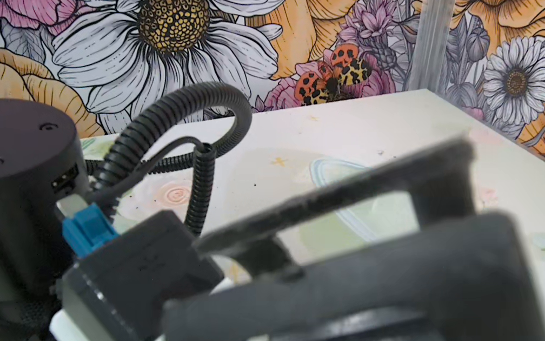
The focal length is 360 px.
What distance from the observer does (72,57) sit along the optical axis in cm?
54.8

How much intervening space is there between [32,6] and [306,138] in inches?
14.73

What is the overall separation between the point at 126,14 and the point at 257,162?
263 mm

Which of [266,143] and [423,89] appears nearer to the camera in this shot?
[266,143]

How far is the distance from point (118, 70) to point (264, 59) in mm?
217

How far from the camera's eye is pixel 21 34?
0.521 m

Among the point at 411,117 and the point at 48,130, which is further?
the point at 411,117

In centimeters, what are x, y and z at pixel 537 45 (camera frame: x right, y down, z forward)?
(37.1, -16.2, 48.3)

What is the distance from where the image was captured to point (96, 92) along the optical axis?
576 mm

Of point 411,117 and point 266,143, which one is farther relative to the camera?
point 411,117

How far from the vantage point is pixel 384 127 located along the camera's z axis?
0.554 m

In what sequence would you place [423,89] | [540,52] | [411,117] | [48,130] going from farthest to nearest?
1. [423,89]
2. [411,117]
3. [540,52]
4. [48,130]

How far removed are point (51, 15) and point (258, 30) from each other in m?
0.271

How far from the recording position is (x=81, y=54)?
1.803 ft

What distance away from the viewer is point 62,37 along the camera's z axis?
1.756 ft

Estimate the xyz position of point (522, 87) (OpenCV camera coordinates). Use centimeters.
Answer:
(37.3, -11.4, 51.3)

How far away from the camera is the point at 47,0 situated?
20.25 inches

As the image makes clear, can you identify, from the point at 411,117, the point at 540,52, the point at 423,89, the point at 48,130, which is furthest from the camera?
the point at 423,89

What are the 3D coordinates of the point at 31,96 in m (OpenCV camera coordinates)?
(-0.324, -0.090, 0.554)

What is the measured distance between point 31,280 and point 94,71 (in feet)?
1.517

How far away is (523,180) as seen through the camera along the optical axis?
1.374 feet

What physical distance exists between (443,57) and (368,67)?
0.138 meters

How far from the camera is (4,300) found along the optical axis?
15.8cm
